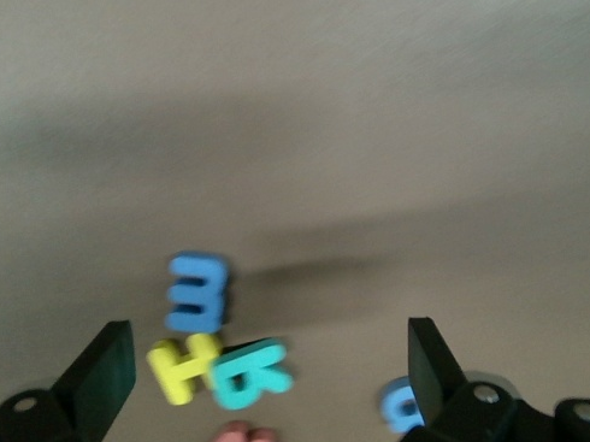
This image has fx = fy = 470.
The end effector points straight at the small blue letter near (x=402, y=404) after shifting 0.062 meters to the right and 0.072 meters down.
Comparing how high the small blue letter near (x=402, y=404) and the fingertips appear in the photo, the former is lower.
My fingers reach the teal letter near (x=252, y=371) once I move 0.013 meters to the left, 0.049 meters down and 0.051 meters forward.
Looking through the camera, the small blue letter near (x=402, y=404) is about 0.232 meters away.
